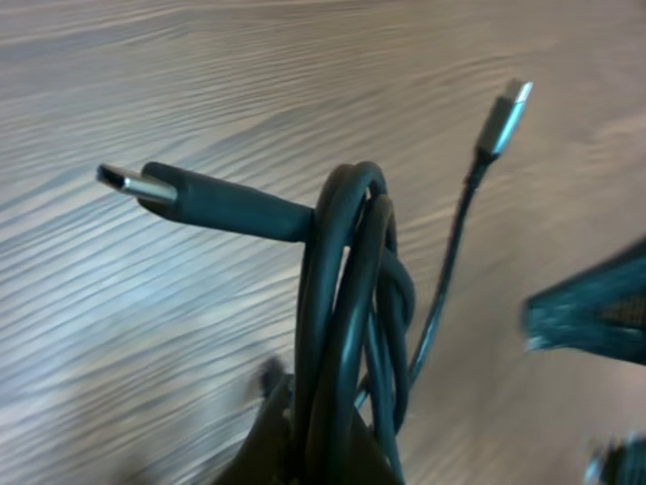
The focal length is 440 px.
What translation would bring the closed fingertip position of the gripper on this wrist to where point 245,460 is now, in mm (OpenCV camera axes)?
(-9, -4, -35)

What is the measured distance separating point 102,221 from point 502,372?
34.2 cm

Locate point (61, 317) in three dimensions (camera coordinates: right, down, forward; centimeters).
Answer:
(-16.0, 4.6, 26.5)

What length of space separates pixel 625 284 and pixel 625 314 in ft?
0.040

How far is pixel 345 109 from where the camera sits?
38.2cm

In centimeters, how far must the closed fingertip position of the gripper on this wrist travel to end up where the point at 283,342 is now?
22.4

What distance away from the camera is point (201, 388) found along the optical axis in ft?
0.938

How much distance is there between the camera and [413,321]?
36.0 cm

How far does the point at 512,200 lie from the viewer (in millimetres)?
436

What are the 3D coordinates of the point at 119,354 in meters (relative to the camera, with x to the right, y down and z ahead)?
(-0.128, 0.071, 0.272)

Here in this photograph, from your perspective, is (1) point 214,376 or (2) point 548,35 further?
(2) point 548,35

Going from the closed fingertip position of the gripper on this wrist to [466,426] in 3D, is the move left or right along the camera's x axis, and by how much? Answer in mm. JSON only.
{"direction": "right", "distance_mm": 119}

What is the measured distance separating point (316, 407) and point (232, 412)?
0.819 feet

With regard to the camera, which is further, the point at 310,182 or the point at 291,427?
the point at 310,182

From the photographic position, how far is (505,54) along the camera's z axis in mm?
484

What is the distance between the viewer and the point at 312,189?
0.352m

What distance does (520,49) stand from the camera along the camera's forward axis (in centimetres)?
49.6

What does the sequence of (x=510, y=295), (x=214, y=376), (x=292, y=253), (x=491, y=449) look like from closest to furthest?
(x=214, y=376) → (x=292, y=253) → (x=491, y=449) → (x=510, y=295)

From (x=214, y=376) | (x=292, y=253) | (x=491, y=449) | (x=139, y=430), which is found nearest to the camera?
(x=139, y=430)

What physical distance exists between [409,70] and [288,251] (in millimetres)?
223

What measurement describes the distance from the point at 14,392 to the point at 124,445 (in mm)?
69

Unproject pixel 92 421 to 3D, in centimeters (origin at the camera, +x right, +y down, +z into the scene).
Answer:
(-13.8, 10.7, 25.9)

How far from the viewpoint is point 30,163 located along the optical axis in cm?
27.7

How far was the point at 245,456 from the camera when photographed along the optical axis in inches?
2.41

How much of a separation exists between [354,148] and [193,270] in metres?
0.170

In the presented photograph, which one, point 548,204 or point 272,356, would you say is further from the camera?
point 548,204

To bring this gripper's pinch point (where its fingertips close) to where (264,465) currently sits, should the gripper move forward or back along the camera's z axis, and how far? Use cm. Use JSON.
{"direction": "back", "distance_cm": 3.6}
